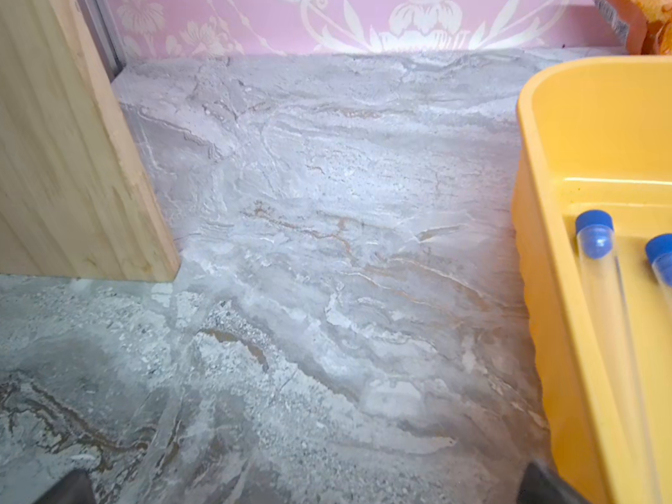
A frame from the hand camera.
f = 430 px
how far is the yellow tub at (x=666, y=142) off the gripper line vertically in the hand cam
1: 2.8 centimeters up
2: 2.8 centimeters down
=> 1
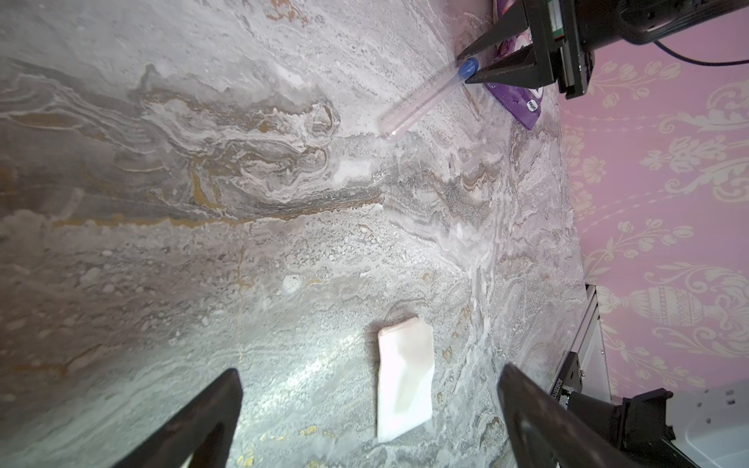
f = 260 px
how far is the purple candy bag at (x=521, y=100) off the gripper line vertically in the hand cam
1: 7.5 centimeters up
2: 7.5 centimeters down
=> 1
